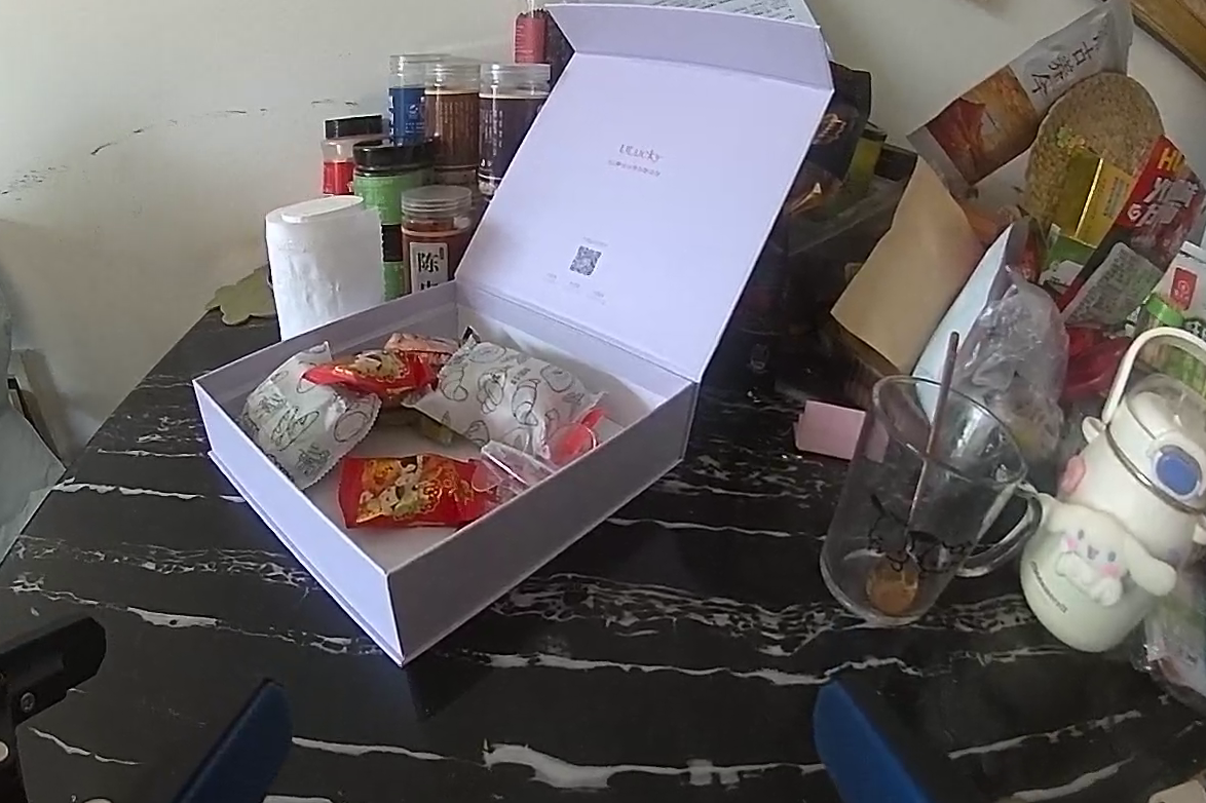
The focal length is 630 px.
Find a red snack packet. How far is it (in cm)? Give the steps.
Location: (383, 491)
Endpoints: (338, 490), (486, 490)
Span in the image = 486 - 338 = 148 px
Physical span ≈ 8.2 cm
Depth = focal length * physical span / span in the image = 630 * 8.2 / 148 = 34.9 cm
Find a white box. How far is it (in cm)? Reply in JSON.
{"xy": [663, 157], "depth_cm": 38.2}
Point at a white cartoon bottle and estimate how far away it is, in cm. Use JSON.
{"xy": [1091, 561], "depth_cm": 24.0}
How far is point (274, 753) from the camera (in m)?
0.097
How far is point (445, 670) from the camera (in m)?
0.275
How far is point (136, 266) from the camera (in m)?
0.645
